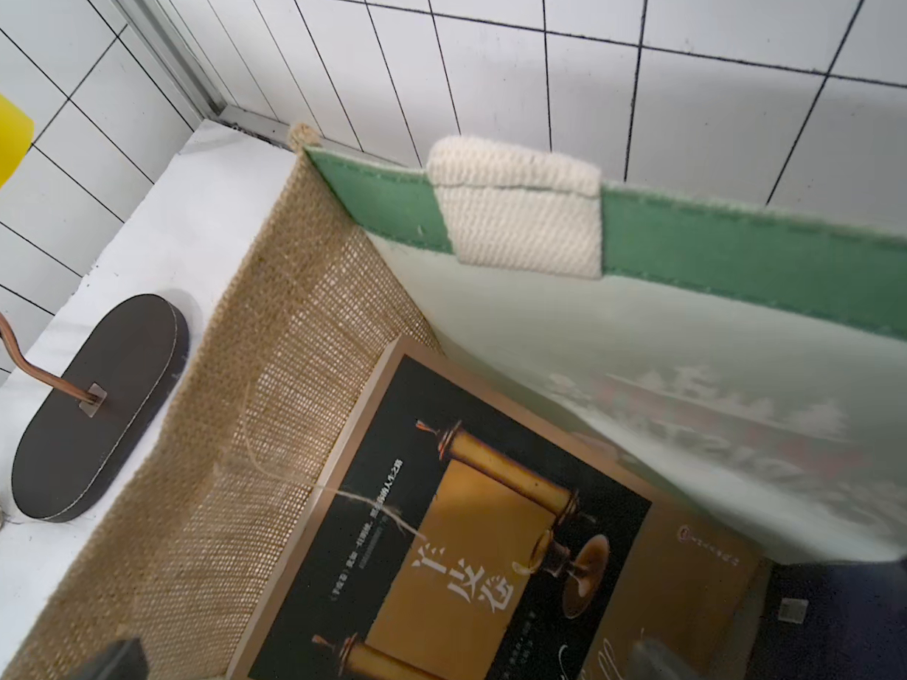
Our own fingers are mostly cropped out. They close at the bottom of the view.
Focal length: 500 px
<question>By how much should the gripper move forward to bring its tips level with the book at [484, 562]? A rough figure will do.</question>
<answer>10 centimeters</answer>
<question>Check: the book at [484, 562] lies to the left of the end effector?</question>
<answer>no</answer>
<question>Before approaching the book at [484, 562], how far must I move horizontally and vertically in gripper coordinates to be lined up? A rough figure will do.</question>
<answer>4 centimeters right and 7 centimeters down</answer>
